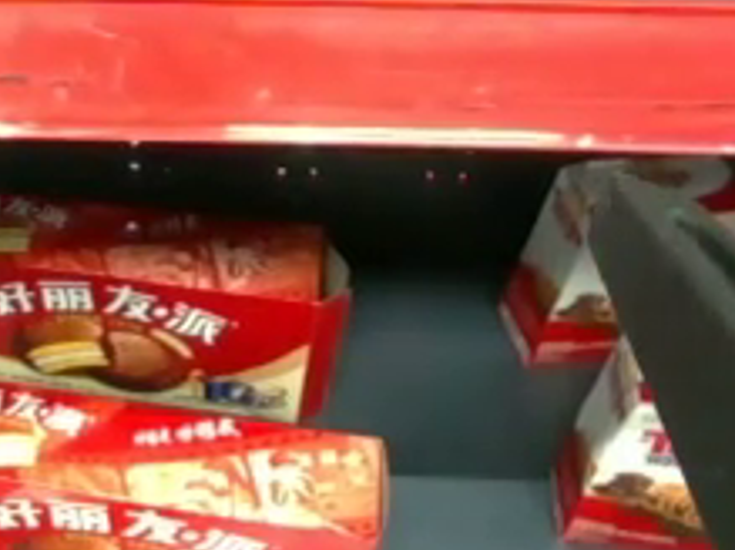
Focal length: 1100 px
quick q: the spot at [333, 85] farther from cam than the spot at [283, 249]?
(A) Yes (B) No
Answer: (B)
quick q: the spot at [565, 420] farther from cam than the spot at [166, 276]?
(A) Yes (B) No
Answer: (A)
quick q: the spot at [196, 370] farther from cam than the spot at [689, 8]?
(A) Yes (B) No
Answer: (A)
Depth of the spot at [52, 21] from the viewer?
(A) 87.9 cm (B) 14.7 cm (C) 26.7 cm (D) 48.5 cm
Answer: (C)
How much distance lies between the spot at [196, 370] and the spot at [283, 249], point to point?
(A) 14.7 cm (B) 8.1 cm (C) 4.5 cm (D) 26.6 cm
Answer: (B)
